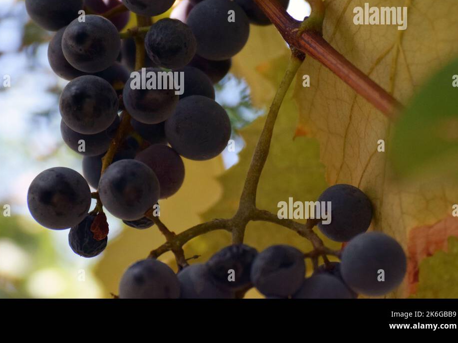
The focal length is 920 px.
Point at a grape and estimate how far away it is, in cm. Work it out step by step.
Pixel: (372, 262)
Opposite edges: (341, 265), (406, 262)
Apparent size = √((406 - 341)² + (265 - 262)²) = 65 px
Physical size ≈ 1.5 cm
Distance from the camera = focal length · physical size / apparent size = 920 · 1.5 / 65 = 21.2 cm
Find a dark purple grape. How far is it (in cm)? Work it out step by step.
Pixel: (198, 128)
Opposite edges: (170, 116), (226, 141)
Apparent size = √((226 - 170)² + (141 - 116)²) = 61 px
Physical size ≈ 1.6 cm
Distance from the camera = focal length · physical size / apparent size = 920 · 1.6 / 61 = 24.1 cm
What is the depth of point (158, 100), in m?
0.24
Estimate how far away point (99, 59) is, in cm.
24.3
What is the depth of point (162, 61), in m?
0.24
